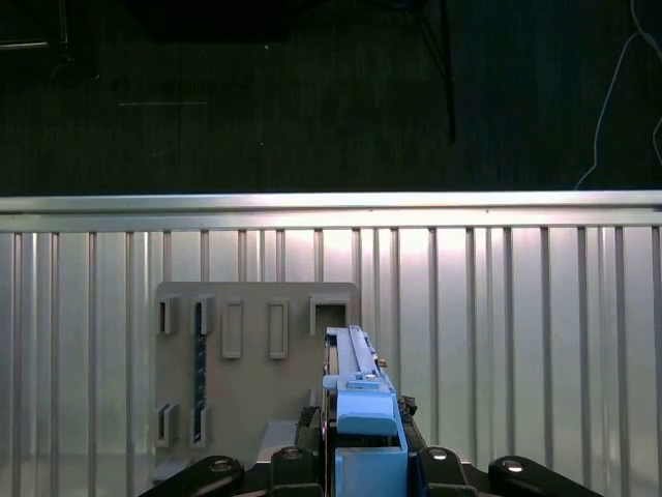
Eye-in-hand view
closer to camera (pixel (630, 149) vs pixel (244, 315)) - pixel (244, 315)
pixel (630, 149) → pixel (222, 128) length - 125cm
proximity winner pixel (61, 121) vs pixel (558, 442) - pixel (558, 442)
closest to lens, pixel (159, 376) or pixel (222, 128) - pixel (159, 376)
